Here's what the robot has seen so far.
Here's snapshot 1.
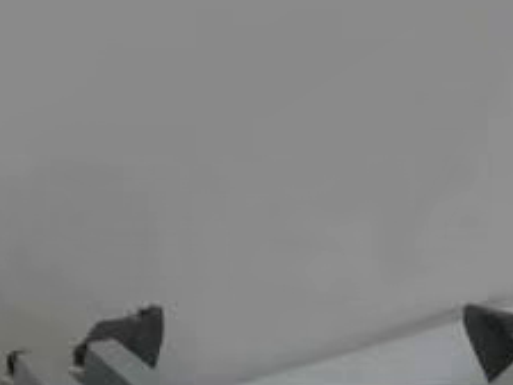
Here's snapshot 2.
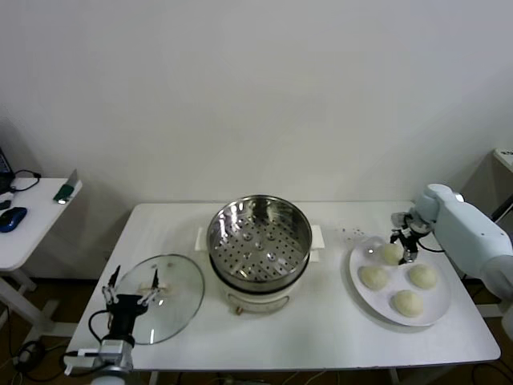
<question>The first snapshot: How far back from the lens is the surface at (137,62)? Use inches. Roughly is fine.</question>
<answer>25 in</answer>
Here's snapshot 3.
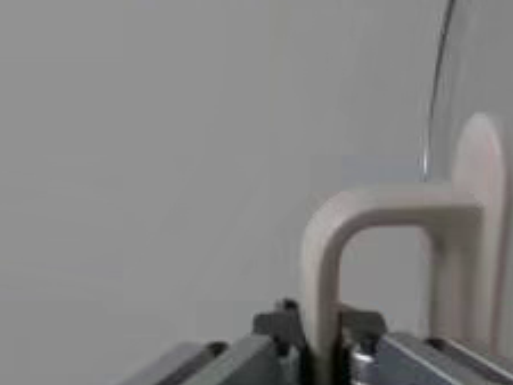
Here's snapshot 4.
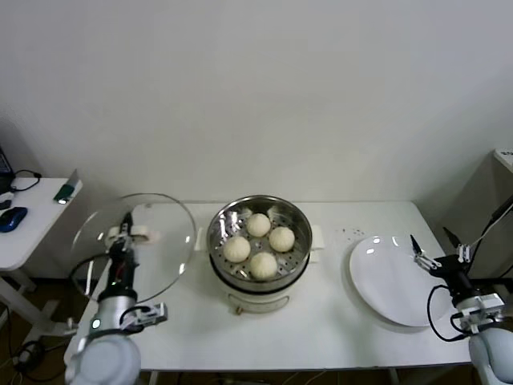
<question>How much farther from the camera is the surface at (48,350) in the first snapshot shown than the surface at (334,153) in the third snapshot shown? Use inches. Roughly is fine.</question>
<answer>4 in</answer>
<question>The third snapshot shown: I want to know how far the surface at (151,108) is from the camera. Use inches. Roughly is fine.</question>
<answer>25 in</answer>
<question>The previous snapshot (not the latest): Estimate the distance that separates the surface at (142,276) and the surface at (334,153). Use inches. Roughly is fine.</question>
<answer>8 in</answer>
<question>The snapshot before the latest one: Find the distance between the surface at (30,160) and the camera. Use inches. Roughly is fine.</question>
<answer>27 in</answer>
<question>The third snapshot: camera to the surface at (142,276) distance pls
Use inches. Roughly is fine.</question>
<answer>27 in</answer>
